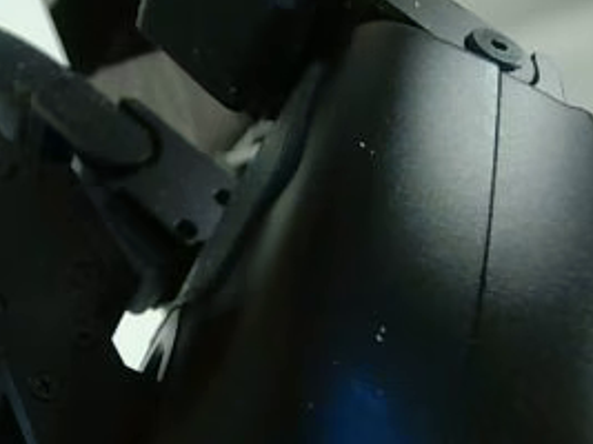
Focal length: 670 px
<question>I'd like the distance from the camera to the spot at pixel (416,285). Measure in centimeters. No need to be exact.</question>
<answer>Somewhere near 6 centimeters.</answer>
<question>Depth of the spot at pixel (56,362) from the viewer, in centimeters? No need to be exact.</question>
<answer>Estimated at 7 centimeters.</answer>
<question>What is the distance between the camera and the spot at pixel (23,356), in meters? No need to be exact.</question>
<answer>It's roughly 0.07 meters from the lens.</answer>
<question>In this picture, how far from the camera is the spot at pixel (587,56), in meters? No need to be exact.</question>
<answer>About 3.76 meters.</answer>
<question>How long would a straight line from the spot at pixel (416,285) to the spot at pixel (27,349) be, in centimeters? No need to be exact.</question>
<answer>Estimated: 4 centimeters.</answer>
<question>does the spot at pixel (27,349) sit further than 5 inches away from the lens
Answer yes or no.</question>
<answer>no</answer>
